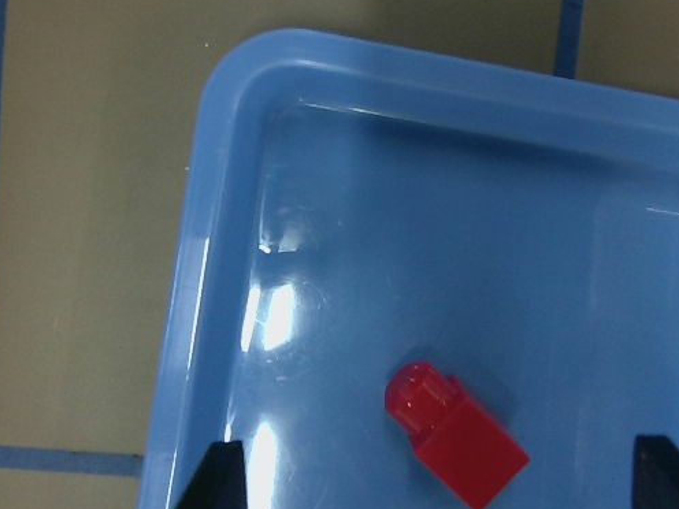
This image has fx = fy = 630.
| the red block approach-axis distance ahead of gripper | 8.8 centimeters |
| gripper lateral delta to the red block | 1.5 centimeters to the right |
